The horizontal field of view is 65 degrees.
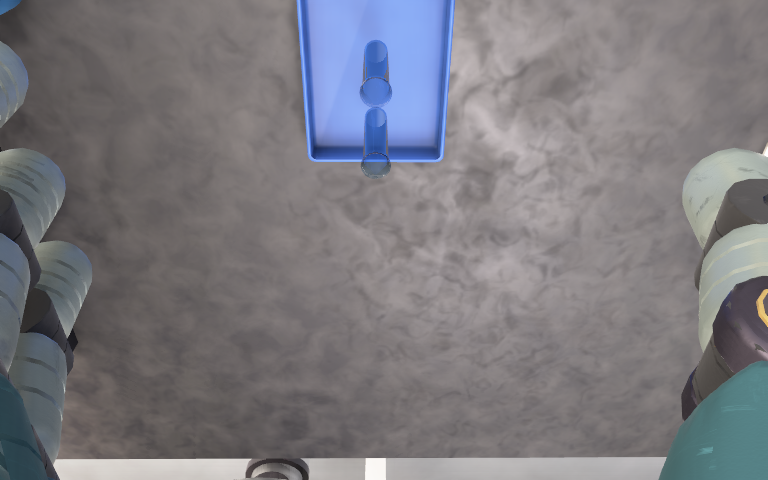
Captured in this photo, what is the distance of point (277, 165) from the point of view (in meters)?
0.655

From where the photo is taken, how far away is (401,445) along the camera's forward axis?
94.4cm

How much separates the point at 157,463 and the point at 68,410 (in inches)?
62.03

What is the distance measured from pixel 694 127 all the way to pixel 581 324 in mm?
291

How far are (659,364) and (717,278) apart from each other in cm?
77.3

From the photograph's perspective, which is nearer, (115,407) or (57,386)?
(57,386)

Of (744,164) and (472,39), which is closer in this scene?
(744,164)

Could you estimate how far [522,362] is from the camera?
838 millimetres

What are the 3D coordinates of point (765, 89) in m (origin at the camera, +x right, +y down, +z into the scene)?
(0.388, -0.153, 0.611)

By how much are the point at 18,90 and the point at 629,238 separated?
2.215 ft

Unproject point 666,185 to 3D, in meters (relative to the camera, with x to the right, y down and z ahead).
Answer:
(0.318, -0.061, 0.675)

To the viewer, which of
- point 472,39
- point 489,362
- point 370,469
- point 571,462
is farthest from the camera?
point 571,462

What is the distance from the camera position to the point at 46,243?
0.215 metres

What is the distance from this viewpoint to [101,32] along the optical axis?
0.571 m

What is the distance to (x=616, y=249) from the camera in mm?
726

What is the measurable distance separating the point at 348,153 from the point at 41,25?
314mm

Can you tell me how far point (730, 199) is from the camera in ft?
0.548

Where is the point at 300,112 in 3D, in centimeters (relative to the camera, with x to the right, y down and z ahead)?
(-8.6, -13.2, 62.0)

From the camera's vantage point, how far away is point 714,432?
10.6cm

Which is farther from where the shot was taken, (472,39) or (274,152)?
(274,152)

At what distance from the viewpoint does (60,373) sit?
178 millimetres

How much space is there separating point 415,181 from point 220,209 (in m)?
0.225

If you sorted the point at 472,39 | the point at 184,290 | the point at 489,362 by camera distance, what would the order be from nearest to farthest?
the point at 472,39 → the point at 184,290 → the point at 489,362
